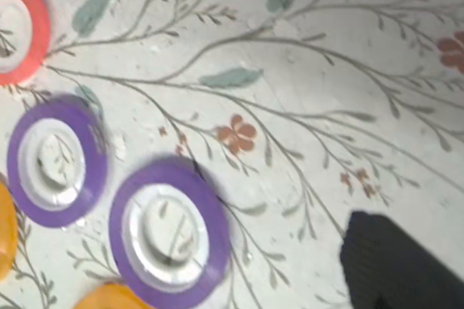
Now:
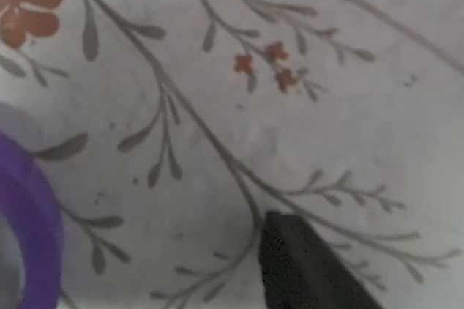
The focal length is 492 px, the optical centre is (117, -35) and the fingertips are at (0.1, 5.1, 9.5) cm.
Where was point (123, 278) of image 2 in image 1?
[287, 293]
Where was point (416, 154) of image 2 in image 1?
[457, 250]
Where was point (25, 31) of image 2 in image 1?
[239, 147]
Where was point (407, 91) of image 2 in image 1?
[443, 209]
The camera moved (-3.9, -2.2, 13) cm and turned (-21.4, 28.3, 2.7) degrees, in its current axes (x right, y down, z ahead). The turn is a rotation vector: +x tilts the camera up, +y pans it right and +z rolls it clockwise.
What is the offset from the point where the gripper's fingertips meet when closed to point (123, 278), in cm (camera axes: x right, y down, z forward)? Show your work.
In image 1: (287, 293)
Lens distortion: small
Corrected for the turn = (287, 293) rotated by (21.4, -28.3, -2.7) degrees = (37, 61)
Shift in y = 61 - 278 = -217 px
Pixels from centre = 61 - (-35) = 96 px
Depth = (focal length * move down - pixels from centre * move ahead) / shift = (492 * (-2.2) - 96 * 13) / (-217) = (-1082.4 - 1248) / (-217) = -2330.4 / (-217) = 10.7 cm
Right of the camera: about 0.1 cm
Down from the camera: about 6.4 cm
From the fingertips = (right, down, depth) - fingertips = (0.1, 6.4, 10.7) - (0.1, 5.1, 9.5) = (0.0, 1.3, 1.2) cm
Between the fingers? maybe
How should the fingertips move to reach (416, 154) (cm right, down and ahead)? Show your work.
In image 1: (457, 250)
Lens distortion: small
Corrected for the turn = (457, 250) rotated by (21.4, -28.3, -2.7) degrees = (158, 5)
Shift in x = 158 - 416 = -258 px
Pixels from centre = 158 - 117 = 41 px
Depth = (focal length * move right - pixels from centre * move ahead) / shift = (492 * (-3.9) - 41 * 13) / (-258) = (-1918.8 - 533) / (-258) = -2451.8 / (-258) = 9.5 cm
Right of the camera: about 5.8 cm
Down from the camera: about 3.4 cm
From the fingertips = (right, down, depth) - fingertips = (5.8, 3.4, 9.5) - (0.1, 5.1, 9.5) = (5.7, -1.7, 0.0) cm
Between the fingers? no
